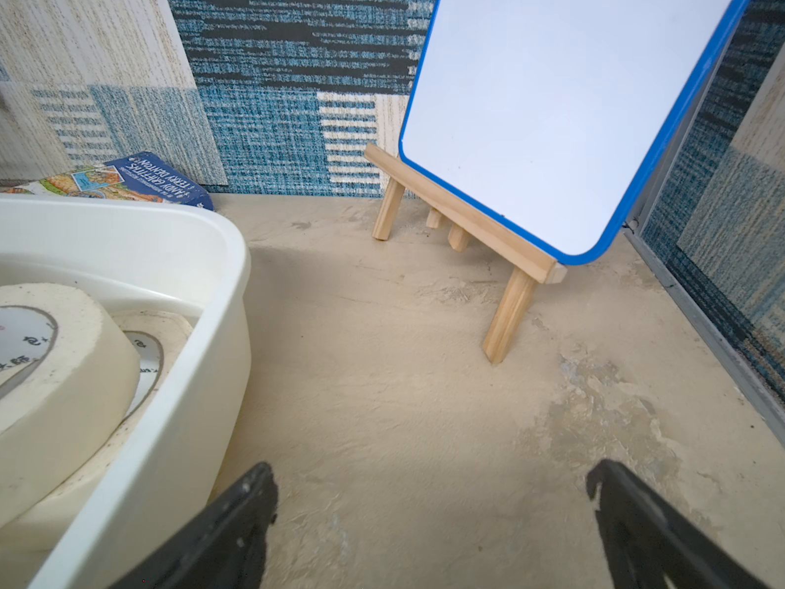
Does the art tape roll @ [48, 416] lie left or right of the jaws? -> left
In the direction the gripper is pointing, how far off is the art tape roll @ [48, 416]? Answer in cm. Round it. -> 4 centimetres
